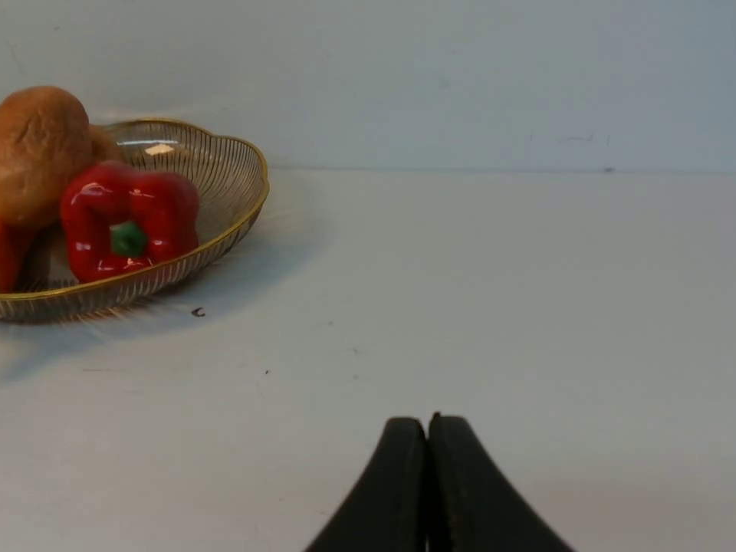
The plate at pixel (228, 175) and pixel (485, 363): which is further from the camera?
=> plate at pixel (228, 175)
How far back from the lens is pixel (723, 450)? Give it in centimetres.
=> 30.2
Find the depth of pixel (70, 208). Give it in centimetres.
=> 38.9
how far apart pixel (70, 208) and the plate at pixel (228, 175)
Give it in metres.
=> 0.142
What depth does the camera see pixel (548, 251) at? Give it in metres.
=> 0.455
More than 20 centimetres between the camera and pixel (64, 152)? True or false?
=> true
